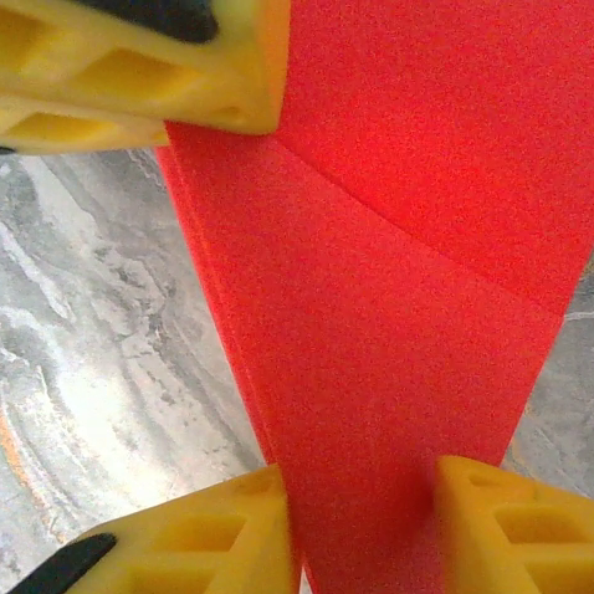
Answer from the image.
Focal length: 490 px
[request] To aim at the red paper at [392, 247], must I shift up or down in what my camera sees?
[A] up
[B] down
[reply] [A] up
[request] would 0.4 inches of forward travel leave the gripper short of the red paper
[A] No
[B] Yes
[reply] [B] Yes
